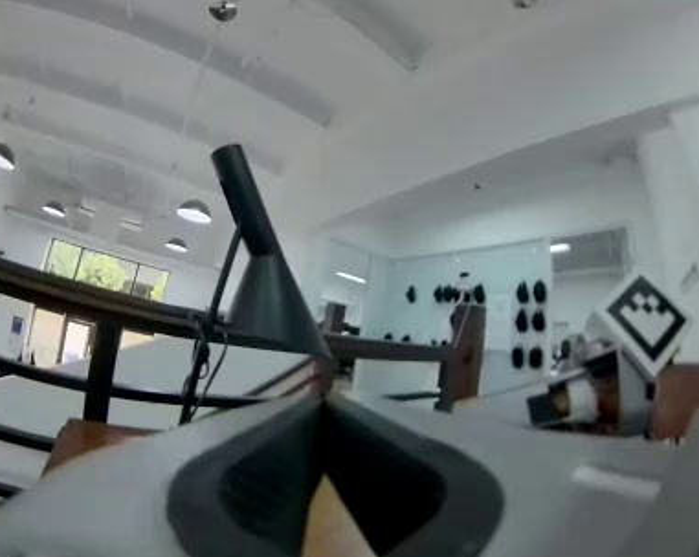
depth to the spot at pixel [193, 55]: 261.4 cm
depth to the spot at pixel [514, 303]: 360.2 cm
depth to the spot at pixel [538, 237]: 342.2 cm
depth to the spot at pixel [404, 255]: 508.2 cm
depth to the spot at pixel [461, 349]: 179.2 cm
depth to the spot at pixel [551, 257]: 334.0 cm
